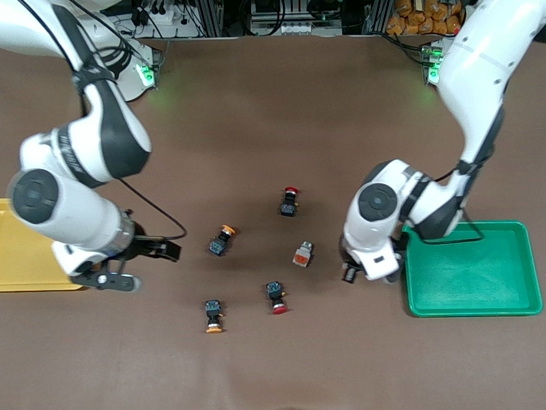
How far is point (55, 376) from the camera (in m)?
1.002
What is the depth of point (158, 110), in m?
1.271
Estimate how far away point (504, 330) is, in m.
1.026
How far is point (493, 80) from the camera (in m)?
0.643
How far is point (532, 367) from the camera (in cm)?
99.5
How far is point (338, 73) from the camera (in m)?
1.291
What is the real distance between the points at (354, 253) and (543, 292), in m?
0.584
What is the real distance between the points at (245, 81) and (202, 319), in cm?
74.2
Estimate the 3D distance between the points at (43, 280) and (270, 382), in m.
0.661
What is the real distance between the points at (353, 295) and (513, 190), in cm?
55.7
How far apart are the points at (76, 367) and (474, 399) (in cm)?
97.3
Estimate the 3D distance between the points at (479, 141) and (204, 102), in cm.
87.3
